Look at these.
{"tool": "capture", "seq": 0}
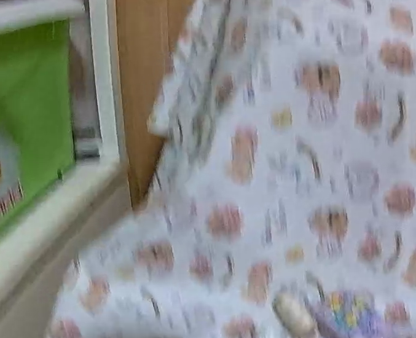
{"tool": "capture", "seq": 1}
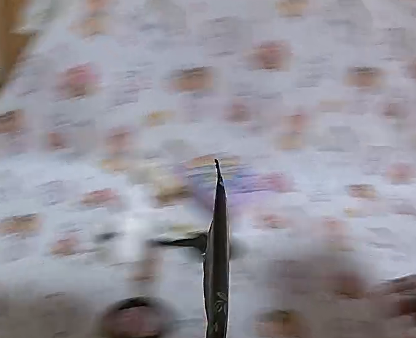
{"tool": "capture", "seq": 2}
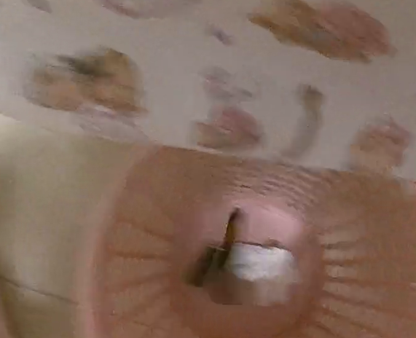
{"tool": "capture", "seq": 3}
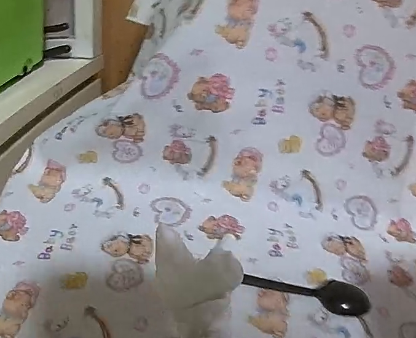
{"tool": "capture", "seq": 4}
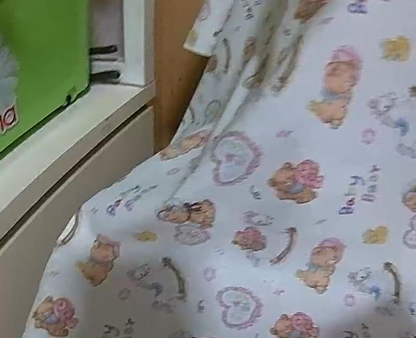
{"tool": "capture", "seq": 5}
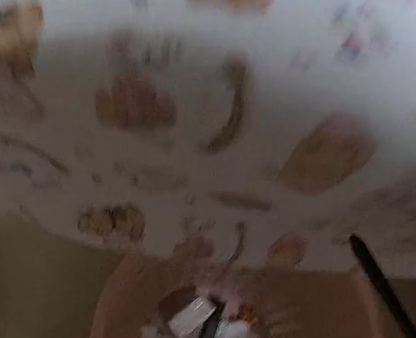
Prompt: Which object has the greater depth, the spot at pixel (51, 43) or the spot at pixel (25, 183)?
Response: The spot at pixel (25, 183).

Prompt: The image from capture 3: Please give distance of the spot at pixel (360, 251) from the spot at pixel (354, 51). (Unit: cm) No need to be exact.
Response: 16 cm.

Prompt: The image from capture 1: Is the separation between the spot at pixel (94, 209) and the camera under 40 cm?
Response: Yes.

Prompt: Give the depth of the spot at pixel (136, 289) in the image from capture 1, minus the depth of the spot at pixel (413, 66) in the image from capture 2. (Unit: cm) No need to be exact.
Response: 16 cm.

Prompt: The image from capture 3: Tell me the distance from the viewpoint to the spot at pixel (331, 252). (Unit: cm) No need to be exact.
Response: 28 cm.

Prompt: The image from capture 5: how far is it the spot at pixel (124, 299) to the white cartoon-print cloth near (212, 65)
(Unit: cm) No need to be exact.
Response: 25 cm.

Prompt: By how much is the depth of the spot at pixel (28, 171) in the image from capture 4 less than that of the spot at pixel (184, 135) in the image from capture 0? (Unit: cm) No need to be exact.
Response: 17 cm.

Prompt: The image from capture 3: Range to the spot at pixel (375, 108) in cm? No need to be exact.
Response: 28 cm.

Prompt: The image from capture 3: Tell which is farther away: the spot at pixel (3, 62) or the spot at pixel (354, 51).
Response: The spot at pixel (3, 62).

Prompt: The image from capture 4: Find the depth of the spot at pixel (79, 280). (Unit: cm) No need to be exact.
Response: 25 cm.

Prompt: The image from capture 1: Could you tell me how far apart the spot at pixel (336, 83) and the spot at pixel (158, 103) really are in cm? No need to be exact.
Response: 17 cm.

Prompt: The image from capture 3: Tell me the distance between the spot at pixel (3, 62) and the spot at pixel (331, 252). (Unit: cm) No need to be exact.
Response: 42 cm.

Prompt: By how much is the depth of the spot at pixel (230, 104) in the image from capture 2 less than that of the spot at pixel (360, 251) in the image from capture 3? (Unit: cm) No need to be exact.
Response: 16 cm.

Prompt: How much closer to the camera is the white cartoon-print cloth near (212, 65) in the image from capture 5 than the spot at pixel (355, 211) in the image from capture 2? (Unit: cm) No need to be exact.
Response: 22 cm.

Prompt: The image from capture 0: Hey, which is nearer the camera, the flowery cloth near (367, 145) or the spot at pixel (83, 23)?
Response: The flowery cloth near (367, 145).

